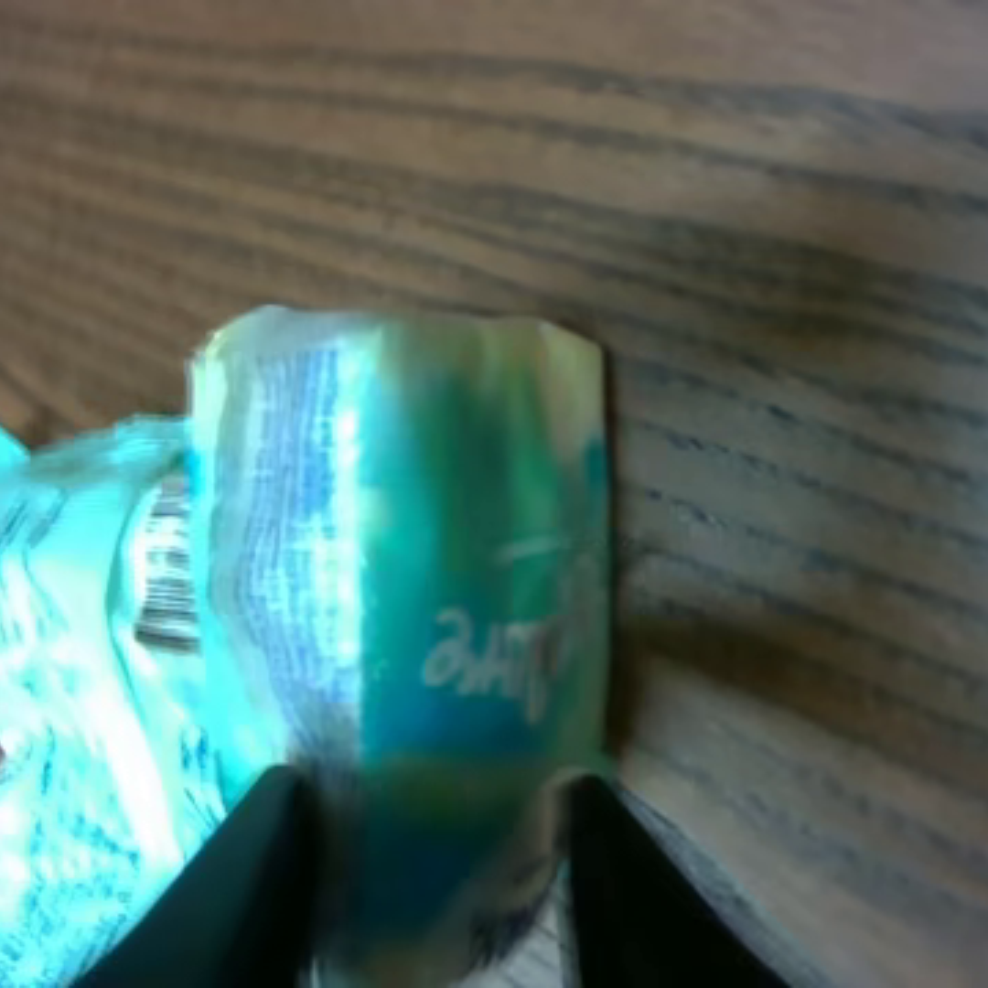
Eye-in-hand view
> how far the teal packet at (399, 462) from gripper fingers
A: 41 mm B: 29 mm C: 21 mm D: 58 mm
A
